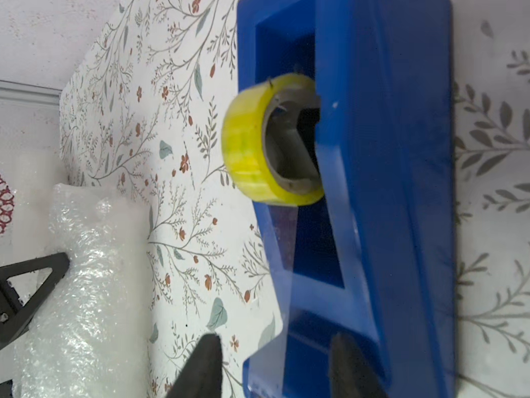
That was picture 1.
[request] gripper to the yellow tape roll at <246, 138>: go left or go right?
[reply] left
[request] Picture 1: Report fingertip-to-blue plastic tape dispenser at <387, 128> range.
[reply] 70mm
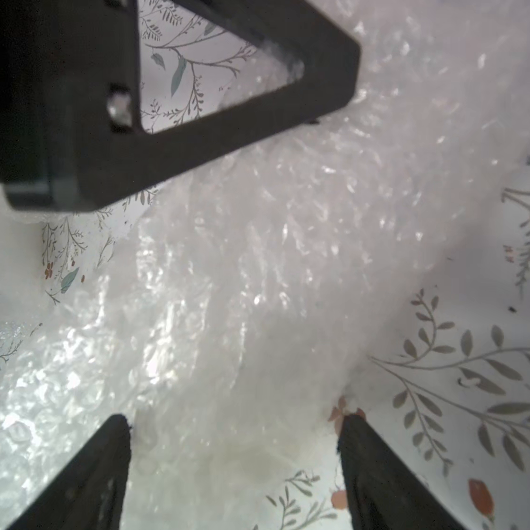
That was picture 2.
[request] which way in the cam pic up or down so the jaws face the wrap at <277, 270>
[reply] up
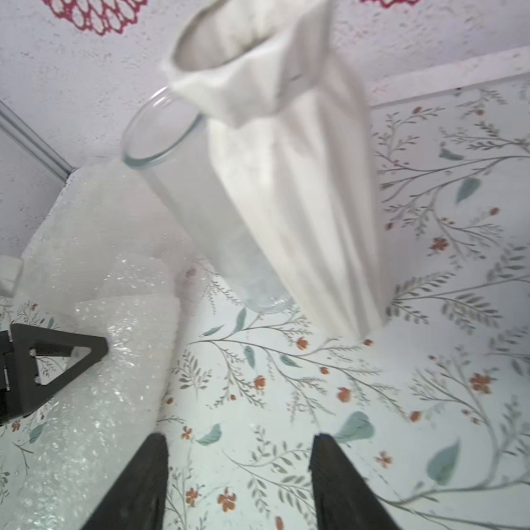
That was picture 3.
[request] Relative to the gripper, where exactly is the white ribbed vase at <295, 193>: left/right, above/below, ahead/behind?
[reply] right: 23mm, up: 56mm and forward: 77mm
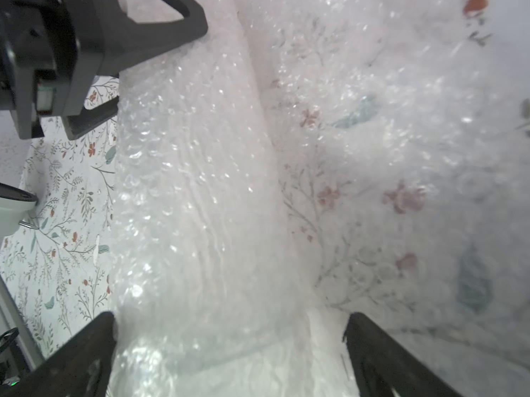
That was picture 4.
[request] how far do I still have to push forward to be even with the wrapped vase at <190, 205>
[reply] 31mm
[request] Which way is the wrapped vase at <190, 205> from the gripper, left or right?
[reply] left
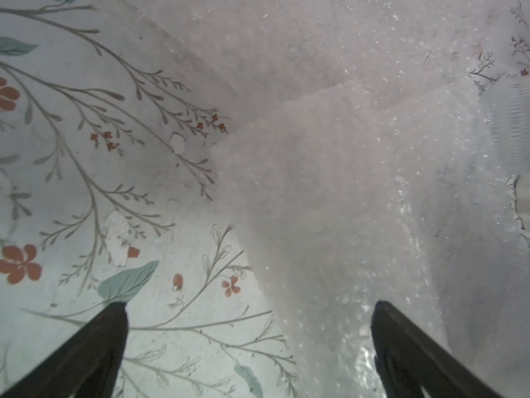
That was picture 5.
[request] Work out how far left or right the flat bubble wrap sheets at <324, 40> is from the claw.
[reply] right: 44mm
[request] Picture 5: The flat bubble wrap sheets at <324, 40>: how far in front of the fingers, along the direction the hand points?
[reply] 129mm
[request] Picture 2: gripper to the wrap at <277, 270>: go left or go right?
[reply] right
